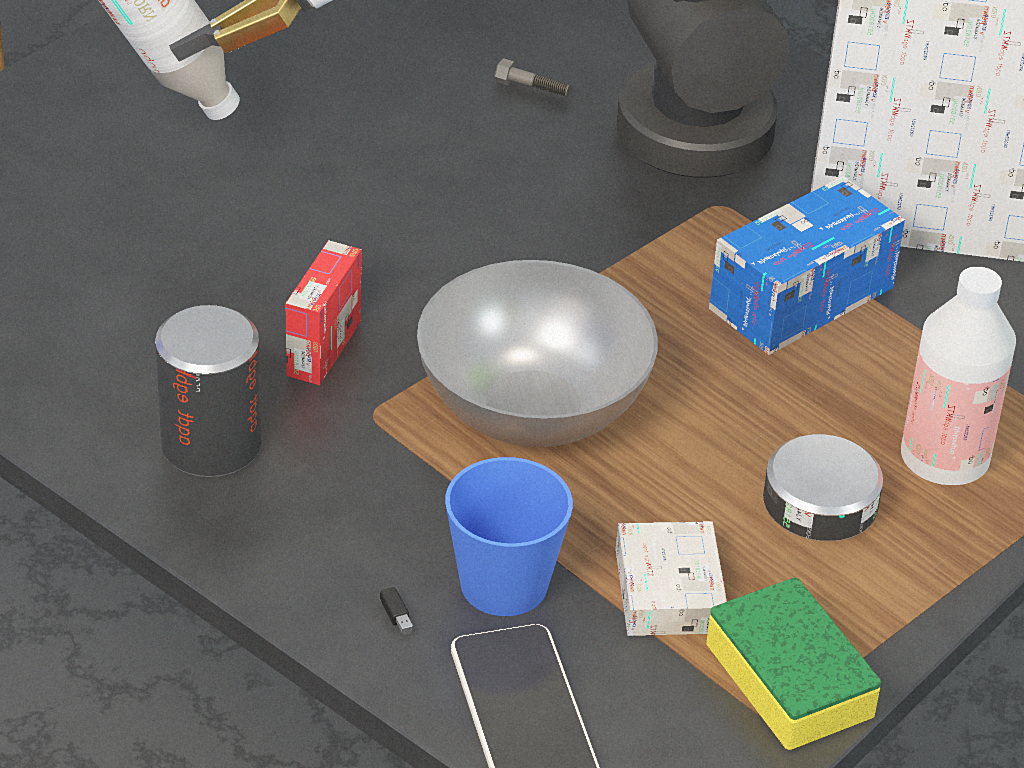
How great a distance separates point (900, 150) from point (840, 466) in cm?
31.7

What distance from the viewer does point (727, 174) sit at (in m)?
2.362

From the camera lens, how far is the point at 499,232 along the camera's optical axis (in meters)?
2.296

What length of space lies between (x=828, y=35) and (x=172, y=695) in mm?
1382

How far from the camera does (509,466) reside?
1977mm

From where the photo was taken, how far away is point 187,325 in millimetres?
2026

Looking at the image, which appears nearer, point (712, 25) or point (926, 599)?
point (926, 599)

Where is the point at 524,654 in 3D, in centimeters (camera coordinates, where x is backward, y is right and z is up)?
(-193.9, 0.9, -18.7)

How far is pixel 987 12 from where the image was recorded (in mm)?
2143

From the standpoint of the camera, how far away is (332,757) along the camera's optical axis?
2.696 metres

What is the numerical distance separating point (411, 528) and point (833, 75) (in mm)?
503

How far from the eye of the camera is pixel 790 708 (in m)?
1.873

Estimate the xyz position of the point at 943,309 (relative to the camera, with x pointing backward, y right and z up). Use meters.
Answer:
(-2.030, 0.312, 0.054)

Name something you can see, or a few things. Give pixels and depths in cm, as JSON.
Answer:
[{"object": "bolt", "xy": [529, 78], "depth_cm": 243.4}, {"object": "can", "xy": [822, 487], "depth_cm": 203.6}]

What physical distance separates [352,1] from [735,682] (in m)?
0.865

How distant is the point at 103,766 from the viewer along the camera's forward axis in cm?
267.6

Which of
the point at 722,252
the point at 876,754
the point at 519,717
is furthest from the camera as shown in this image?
the point at 876,754

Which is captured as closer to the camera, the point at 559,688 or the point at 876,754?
the point at 559,688
